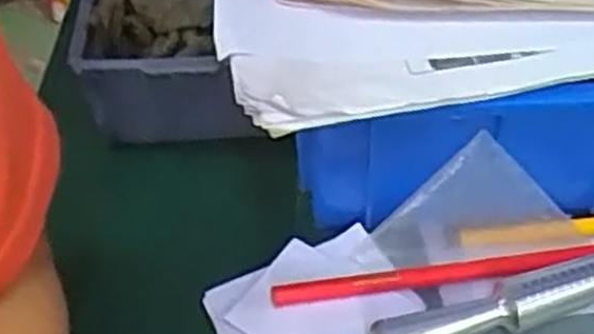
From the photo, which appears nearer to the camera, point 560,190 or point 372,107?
point 372,107

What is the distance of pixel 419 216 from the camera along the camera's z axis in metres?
0.374

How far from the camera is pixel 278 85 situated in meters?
0.329

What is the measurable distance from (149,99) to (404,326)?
16.7cm

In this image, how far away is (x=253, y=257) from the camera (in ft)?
1.264

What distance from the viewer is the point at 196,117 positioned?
1.392ft

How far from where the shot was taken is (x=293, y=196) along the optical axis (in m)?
0.411

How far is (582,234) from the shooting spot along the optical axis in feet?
1.252

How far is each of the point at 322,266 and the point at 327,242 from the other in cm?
1.2

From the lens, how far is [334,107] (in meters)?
0.318

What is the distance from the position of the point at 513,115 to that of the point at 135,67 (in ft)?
0.570

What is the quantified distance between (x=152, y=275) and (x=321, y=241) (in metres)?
0.075

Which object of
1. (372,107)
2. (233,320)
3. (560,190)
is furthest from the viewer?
(560,190)

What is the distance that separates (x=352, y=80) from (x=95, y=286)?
144 millimetres

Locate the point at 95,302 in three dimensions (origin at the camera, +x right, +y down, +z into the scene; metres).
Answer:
(-0.083, 0.058, 0.371)

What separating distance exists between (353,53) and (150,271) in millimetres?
132

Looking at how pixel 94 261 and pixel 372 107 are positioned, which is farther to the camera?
pixel 94 261

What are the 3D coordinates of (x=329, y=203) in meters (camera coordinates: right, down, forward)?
(0.016, 0.018, 0.406)

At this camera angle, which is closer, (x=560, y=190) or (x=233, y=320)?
(x=233, y=320)

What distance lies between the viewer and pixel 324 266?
1.225 feet

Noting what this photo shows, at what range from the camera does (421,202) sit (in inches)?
14.45

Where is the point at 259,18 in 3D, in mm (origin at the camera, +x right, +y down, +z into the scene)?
(-15, -62, 365)

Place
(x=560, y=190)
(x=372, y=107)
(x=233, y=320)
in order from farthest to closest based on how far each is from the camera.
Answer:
1. (x=560, y=190)
2. (x=233, y=320)
3. (x=372, y=107)
